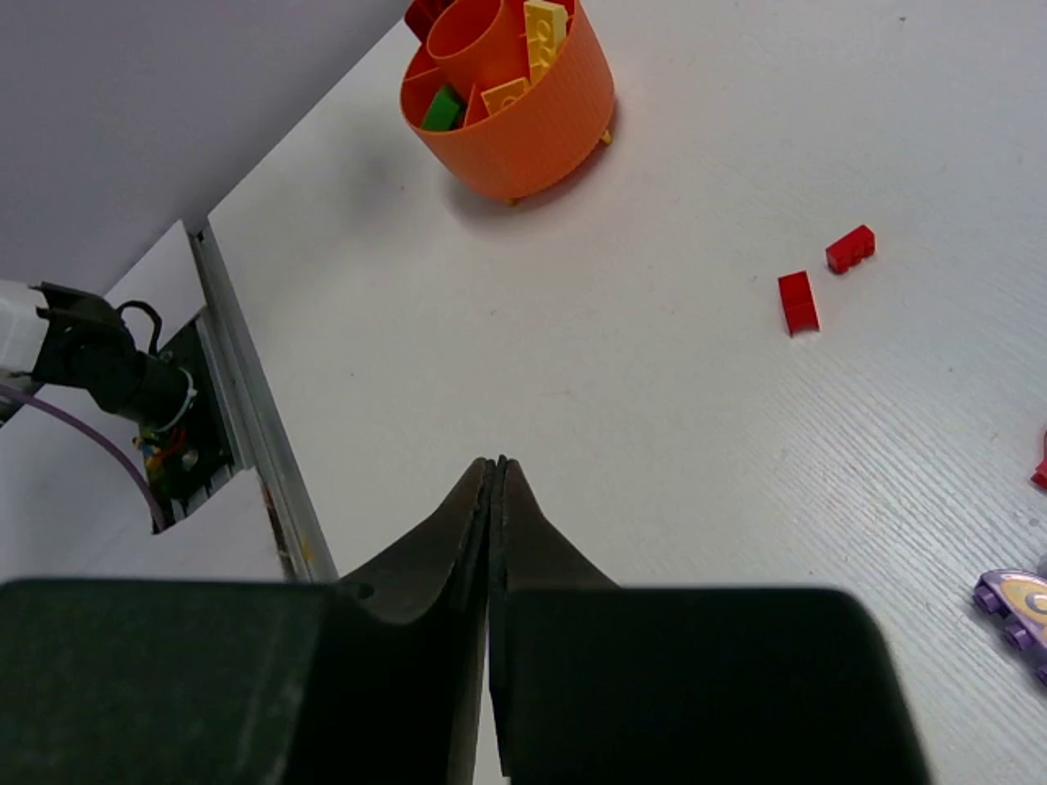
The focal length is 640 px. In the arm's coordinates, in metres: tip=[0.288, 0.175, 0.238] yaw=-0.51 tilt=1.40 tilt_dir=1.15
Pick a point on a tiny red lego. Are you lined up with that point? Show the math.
Tiny red lego: at (856, 246)
Spot straight below the gripper: (713, 622)
Gap right in the image ≈ 0.109 m
Gap up in the image ≈ 0.189 m
Image right, in the arm's axes = (cos(yaw), sin(yaw)) = (cos(-0.51), sin(-0.51)) = (0.873, -0.488)
Image up, in the arm's axes = (-sin(yaw), cos(yaw)) = (0.488, 0.873)
Move = gap right × image right + gap up × image up = 0.109 × (0.873, -0.488) + 0.189 × (0.488, 0.873) = (0.187, 0.112) m
Goal = tip + move = (0.288, 0.175) + (0.187, 0.112) = (0.475, 0.287) m
Length of the move = √(0.187² + 0.112²) = 0.218 m
Lined up (within 0.02 m)? 0.218 ≥ 0.02, so no
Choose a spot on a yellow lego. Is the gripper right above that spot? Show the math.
Yellow lego: at (499, 97)
Spot straight below the gripper: (713, 622)
Gap right in the image ≈ -0.082 m
Gap up in the image ≈ 0.340 m
Image right, in the arm's axes = (cos(yaw), sin(yaw)) = (cos(-0.51), sin(-0.51)) = (0.873, -0.488)
Image up, in the arm's axes = (-sin(yaw), cos(yaw)) = (0.488, 0.873)
Move = gap right × image right + gap up × image up = -0.082 × (0.873, -0.488) + 0.340 × (0.488, 0.873) = (0.094, 0.337) m
Goal = tip + move = (0.288, 0.175) + (0.094, 0.337) = (0.382, 0.512) m
Length of the move = √(0.094² + 0.337²) = 0.350 m
Lined up (within 0.02 m)? 0.350 ≥ 0.02, so no
